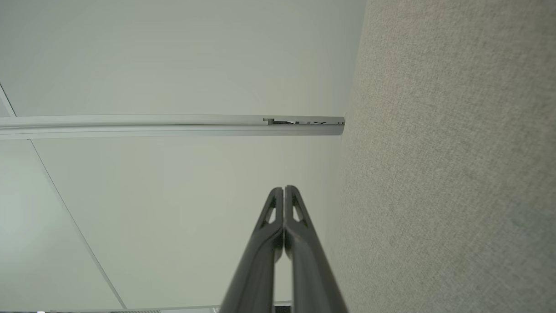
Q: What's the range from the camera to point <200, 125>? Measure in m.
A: 0.709 metres.
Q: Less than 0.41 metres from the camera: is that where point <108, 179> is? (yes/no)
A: No.
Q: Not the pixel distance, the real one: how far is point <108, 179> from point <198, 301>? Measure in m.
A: 0.736 metres.
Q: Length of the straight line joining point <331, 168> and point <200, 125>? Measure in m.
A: 0.453 metres.
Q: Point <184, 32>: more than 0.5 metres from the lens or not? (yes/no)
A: Yes.
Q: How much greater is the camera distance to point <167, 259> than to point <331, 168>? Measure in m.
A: 0.163 metres.
